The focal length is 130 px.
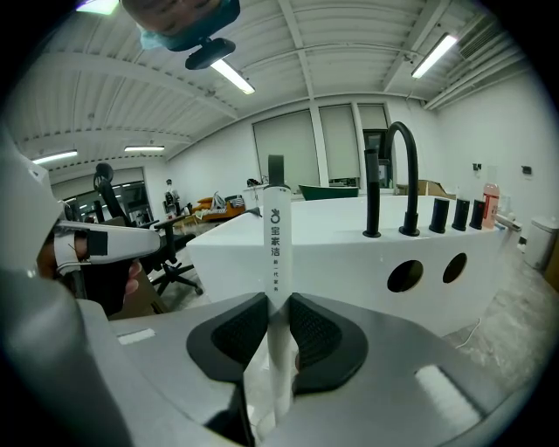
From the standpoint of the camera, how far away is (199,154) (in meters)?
3.425

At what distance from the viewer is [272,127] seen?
279.2cm

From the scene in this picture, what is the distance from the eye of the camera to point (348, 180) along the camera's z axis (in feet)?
8.956

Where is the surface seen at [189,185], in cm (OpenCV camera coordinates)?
(-311.3, -134.1, 387.5)

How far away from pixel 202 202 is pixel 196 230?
1104mm

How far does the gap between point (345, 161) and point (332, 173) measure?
39.6 cm

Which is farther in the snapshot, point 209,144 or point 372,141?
point 209,144

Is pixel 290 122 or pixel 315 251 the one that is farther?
pixel 290 122

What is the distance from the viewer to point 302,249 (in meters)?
0.278

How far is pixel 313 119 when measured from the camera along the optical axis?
2417 millimetres

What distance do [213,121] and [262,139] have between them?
145.9 centimetres

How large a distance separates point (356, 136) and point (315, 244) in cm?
327.9

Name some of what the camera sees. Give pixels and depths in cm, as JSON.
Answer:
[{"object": "bathtub", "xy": [336, 263], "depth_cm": 26.4}]

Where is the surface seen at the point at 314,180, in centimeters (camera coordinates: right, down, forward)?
(79.2, -104.2, 294.2)

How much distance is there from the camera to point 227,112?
2.258m

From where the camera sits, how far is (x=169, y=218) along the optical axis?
7.819ft

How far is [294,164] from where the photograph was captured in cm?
295.8

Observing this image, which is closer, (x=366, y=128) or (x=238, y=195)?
(x=366, y=128)
